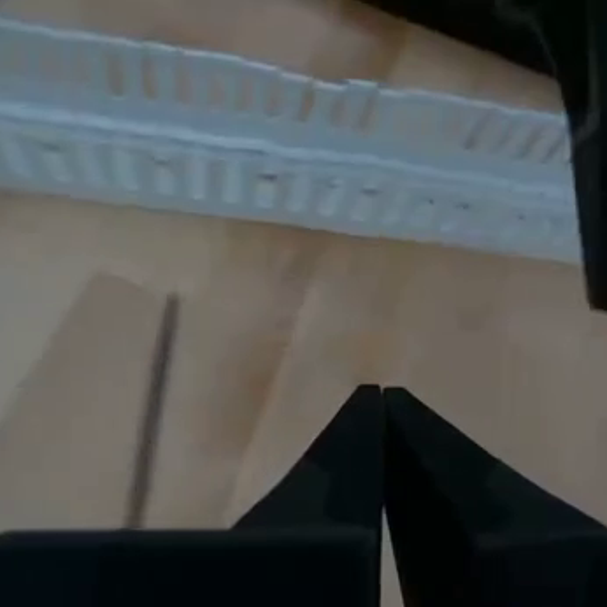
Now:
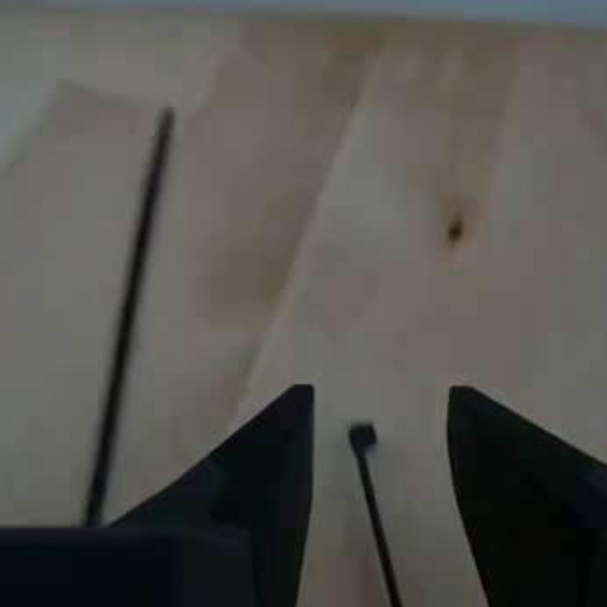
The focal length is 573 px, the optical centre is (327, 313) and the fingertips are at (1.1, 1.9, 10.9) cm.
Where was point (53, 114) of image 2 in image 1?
[88, 292]
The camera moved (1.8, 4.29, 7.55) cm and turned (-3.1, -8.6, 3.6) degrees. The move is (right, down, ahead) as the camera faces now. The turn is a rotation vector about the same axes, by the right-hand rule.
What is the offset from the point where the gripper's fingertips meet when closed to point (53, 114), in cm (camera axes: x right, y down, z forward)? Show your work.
In image 1: (88, 292)
Lens distortion: small
Corrected for the turn = (88, 292) rotated by (3.1, 8.6, -3.6) degrees = (181, 274)
Disparity in y = 274 - 114 = 160 px
Pixels from centre = 274 - 313 = -39 px
Depth = (focal length * move down - pixels from centre * move ahead) / disparity = (573 * 4.29 - (-39) * 7.55) / 160 = (2458.17 - (-294.45)) / 160 = 2752.62 / 160 = 17.2 cm
Right of the camera = (x - centre x) * depth / focal length = (53 - 327) * 17.2 / 573 = -8.2 cm
Down from the camera = (y - centre y) * depth / focal length = (114 - 313) * 17.2 / 573 = -6.0 cm
Offset = (right, down, depth) - fingertips = (-8.2, -6.0, 17.2) - (1.1, 1.9, 10.9) = (-9.3, -7.9, 6.3) cm
If I closed now, would that point be between the fingertips? no
